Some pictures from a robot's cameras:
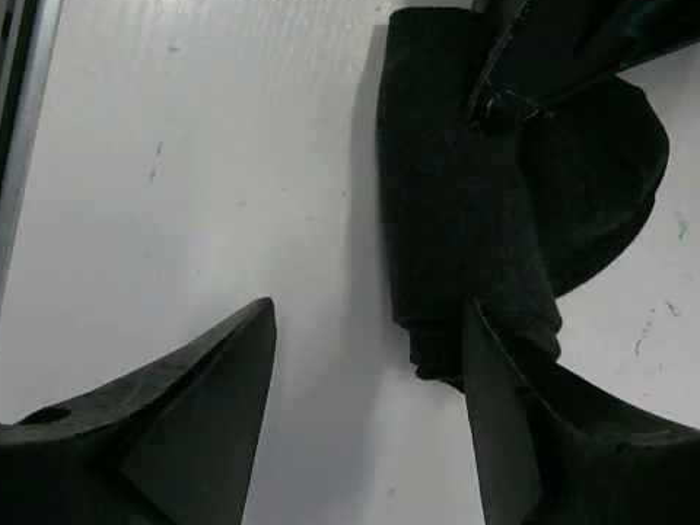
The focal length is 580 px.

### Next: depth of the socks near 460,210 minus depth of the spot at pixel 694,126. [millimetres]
Approximately -35 mm

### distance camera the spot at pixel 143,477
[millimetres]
Approximately 74 mm

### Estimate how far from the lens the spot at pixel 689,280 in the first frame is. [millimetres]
Approximately 208 mm

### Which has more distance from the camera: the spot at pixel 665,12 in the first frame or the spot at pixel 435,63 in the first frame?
The spot at pixel 435,63 in the first frame

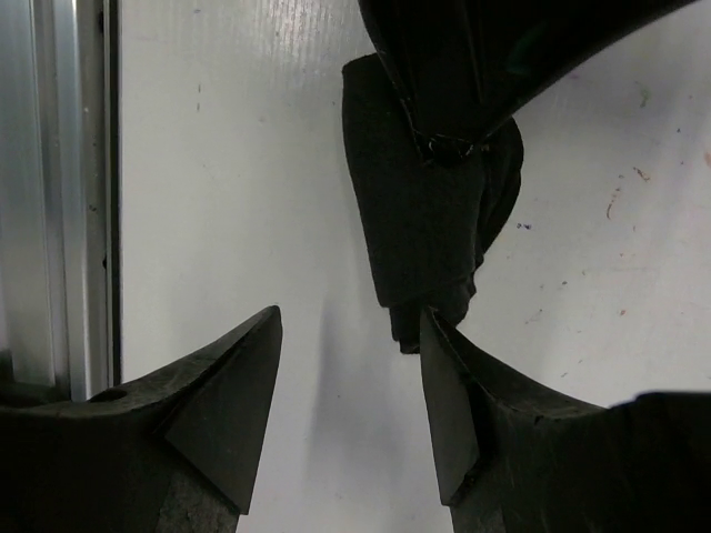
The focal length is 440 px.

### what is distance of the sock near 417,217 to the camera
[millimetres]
Approximately 158 mm

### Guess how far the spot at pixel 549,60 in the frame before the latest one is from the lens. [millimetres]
Approximately 144 mm

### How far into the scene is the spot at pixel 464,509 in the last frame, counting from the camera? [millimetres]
Approximately 83 mm

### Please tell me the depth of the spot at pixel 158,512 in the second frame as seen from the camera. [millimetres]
Approximately 68 mm

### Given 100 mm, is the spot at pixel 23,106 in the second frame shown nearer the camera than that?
No

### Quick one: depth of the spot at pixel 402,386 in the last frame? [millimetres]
Approximately 216 mm

